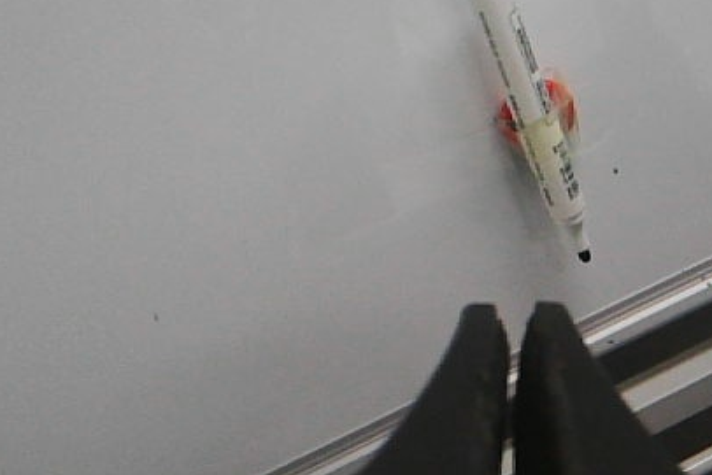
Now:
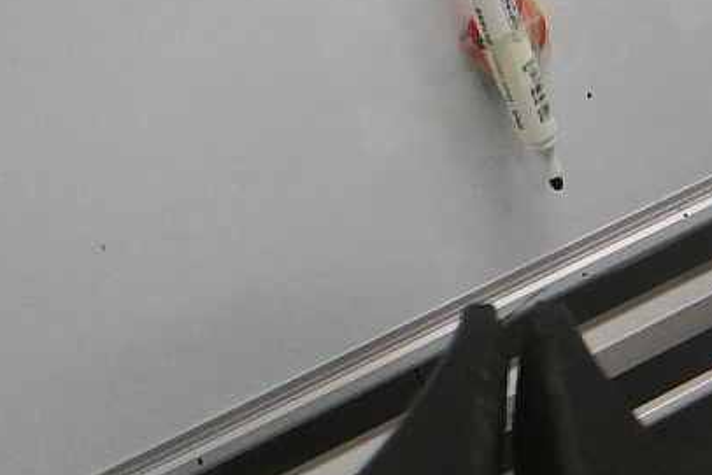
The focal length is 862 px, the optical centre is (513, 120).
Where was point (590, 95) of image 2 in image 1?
[616, 171]
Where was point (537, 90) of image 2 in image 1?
[566, 169]
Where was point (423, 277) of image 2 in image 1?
hidden
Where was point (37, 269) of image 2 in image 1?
[97, 339]
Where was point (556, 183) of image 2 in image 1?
[585, 255]
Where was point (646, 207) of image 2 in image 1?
[671, 277]
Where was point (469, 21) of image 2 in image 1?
[502, 105]
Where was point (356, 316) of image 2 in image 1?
[393, 383]
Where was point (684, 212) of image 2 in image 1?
[707, 282]
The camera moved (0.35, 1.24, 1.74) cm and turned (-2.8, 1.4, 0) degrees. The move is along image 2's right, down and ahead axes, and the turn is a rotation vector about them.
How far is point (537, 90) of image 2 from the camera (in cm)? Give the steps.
Same point in image 1: (566, 169)
Lens distortion: small
Corrected for the turn = (566, 169) rotated by (2.8, -1.4, 0) degrees = (545, 127)
Parallax in y = 127 - 90 = 37 px
Pixels from centre = 127 - 120 = 7 px
Depth = (focal length * move down - pixels from centre * move ahead) / parallax = (862 * 1.24 - 7 * 1.74) / 37 = (1068.88 - 12.18) / 37 = 1056.7 / 37 = 28.6 cm
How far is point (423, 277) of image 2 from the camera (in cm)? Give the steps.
Same point in image 1: hidden, so can't triangulate
Depth: about 33.0 cm
